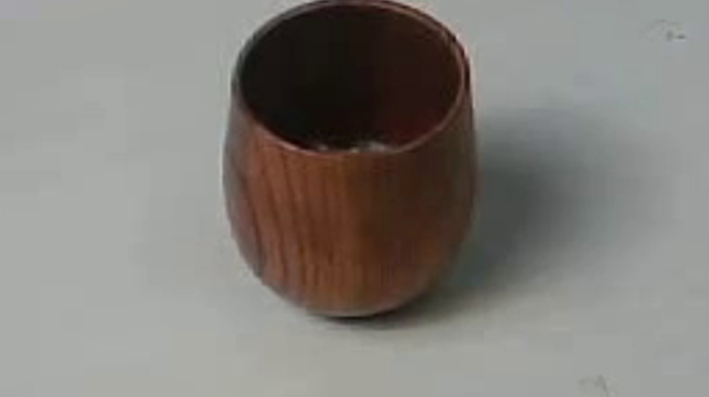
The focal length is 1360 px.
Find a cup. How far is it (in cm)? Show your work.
Pixel: (312, 215)
Opposite edges: (226, 156), (474, 156)
Size in the image = 474 − 226 = 248 px
Physical size ≈ 6.9 cm
Distance = focal length × physical size / size in the image = 1360 × 6.9 / 248 = 37.8 cm
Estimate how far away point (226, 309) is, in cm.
43.2
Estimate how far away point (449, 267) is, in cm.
43.7
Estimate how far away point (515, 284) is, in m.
0.435
